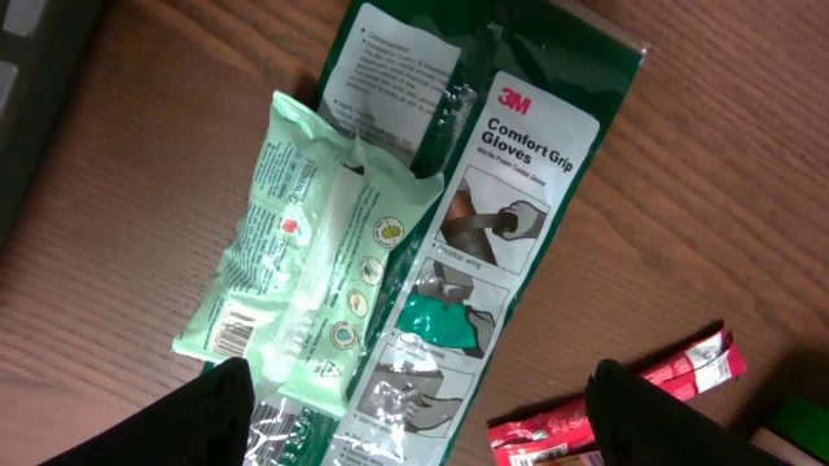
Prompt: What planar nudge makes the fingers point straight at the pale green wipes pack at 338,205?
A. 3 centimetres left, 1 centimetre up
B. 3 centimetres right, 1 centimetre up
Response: A

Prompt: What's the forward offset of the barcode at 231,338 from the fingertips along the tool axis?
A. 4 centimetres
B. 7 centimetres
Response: B

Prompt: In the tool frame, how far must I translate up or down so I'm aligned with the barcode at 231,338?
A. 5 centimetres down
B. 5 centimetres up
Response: A

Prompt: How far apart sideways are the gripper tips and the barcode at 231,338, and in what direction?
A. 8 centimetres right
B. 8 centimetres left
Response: B

